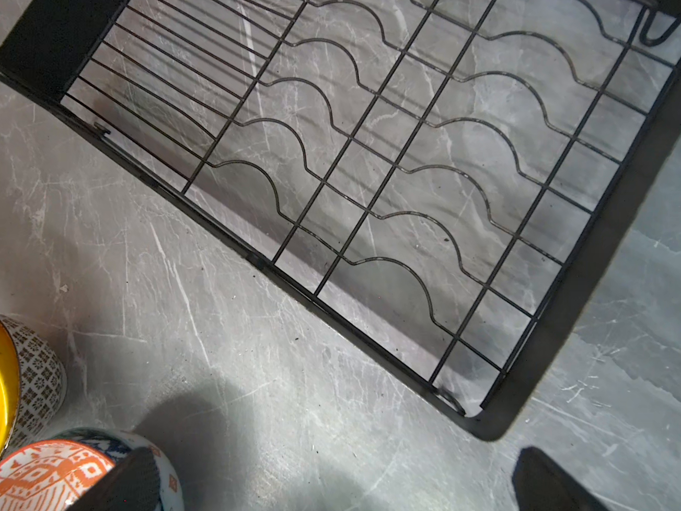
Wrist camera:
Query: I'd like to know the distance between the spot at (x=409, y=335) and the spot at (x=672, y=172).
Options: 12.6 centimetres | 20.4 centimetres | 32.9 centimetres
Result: 20.4 centimetres
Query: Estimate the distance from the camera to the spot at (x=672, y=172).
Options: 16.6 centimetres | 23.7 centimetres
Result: 23.7 centimetres
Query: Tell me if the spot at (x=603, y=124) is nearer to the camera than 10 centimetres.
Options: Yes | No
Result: No
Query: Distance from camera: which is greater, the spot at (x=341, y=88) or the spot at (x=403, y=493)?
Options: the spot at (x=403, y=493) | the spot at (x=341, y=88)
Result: the spot at (x=341, y=88)
